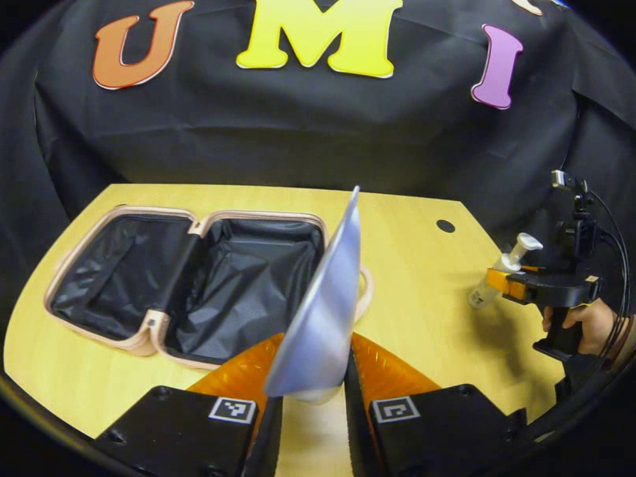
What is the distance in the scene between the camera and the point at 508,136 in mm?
496

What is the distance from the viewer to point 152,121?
1.473 feet

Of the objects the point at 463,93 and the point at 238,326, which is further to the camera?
the point at 463,93

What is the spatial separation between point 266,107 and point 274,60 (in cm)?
12.4

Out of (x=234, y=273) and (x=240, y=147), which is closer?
(x=234, y=273)

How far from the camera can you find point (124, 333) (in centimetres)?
23.9

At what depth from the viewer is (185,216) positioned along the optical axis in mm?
414

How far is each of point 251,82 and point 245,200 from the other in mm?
313

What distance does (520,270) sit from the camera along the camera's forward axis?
1.000 ft

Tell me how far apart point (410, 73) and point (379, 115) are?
13.7 centimetres

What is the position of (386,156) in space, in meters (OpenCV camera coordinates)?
(0.167, -0.225, 0.562)

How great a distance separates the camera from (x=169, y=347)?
0.805ft

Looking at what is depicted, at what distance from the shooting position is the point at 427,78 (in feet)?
1.308

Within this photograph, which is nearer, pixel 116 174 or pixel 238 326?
pixel 238 326

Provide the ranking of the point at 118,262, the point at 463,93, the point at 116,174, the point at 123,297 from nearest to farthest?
the point at 123,297
the point at 118,262
the point at 463,93
the point at 116,174

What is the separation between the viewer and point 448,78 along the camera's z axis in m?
0.390

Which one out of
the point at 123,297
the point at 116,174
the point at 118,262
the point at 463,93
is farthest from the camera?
the point at 116,174

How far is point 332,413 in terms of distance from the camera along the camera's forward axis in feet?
0.796

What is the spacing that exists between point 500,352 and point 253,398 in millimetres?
460

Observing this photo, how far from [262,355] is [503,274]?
1.126 feet

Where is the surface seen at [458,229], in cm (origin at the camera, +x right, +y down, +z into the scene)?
(37.0, -2.5, 58.6)

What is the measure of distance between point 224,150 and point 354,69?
1.186 ft

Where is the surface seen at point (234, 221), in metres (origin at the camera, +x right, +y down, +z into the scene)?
(-0.151, -0.033, 0.433)
